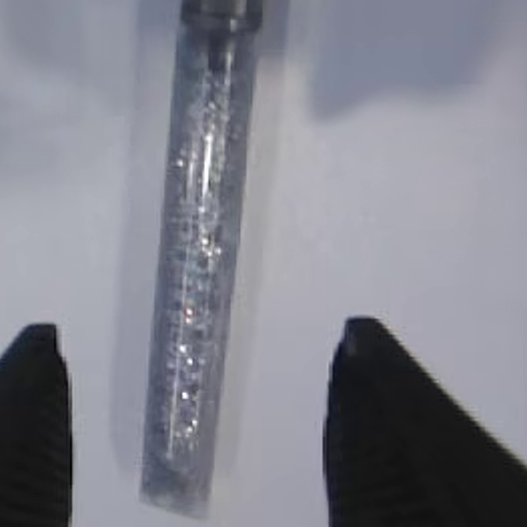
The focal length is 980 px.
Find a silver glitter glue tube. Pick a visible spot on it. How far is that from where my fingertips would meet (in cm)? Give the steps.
Where the fingertips would meet: at (193, 349), depth ≈ 12.1 cm
Silver glitter glue tube: at (223, 9), depth ≈ 16.4 cm
Forward = object depth - fingertip depth = 16.4 - 12.1 = 4.3 cm
Right of the fingertips ≈ 0.5 cm
Down from the fingertips ≈ -4.8 cm
Total distance = sqrt(forward^2 + right^2 + down^2) = sqrt(4.3^2 + 0.5^2 + (-4.8)^2) = 6.5 cm
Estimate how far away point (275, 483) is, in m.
0.206
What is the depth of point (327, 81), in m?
0.176
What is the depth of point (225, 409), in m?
0.201
